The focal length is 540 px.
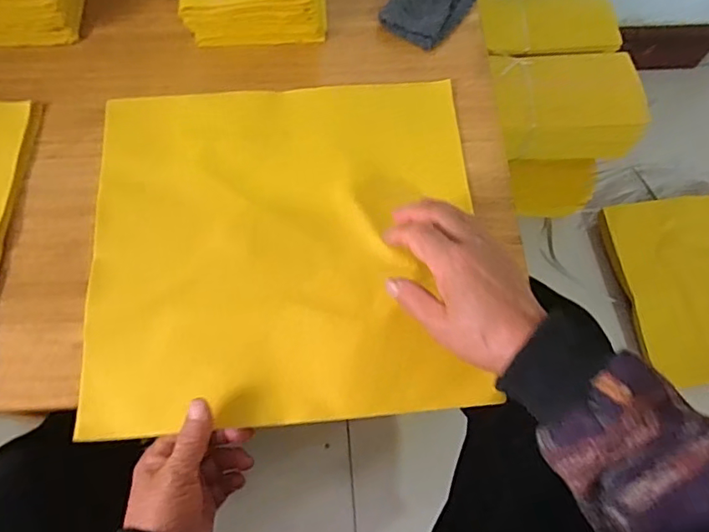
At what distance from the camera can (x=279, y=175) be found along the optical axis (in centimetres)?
46.1

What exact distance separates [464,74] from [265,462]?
0.610 metres

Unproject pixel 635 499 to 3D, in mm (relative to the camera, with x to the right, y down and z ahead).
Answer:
(154, 128, 299)

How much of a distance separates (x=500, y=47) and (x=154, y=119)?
1.788 feet

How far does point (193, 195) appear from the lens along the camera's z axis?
1.499ft

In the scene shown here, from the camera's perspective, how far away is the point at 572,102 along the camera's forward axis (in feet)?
2.447

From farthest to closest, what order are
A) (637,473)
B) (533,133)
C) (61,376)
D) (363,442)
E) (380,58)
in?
(363,442), (533,133), (380,58), (61,376), (637,473)

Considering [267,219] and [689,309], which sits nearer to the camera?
[267,219]

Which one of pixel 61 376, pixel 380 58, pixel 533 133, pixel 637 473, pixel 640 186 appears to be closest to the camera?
pixel 637 473

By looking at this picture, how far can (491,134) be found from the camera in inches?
18.85

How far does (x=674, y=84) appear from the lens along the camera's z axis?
1.371 meters

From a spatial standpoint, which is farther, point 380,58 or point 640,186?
point 640,186

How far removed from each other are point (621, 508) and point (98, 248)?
1.357 ft

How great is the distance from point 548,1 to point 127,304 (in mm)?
774

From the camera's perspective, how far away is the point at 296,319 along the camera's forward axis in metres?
0.420

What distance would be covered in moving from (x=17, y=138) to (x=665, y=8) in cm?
117.1

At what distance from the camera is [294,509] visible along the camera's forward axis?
2.603ft

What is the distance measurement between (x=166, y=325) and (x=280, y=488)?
1.551 feet

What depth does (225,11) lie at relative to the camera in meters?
0.470

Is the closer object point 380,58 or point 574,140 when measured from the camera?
point 380,58

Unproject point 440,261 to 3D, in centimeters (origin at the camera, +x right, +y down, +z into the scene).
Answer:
(5.5, -0.3, 34.8)

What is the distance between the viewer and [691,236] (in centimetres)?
90.1

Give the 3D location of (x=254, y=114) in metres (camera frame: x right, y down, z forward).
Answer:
(-0.091, -0.139, 0.483)
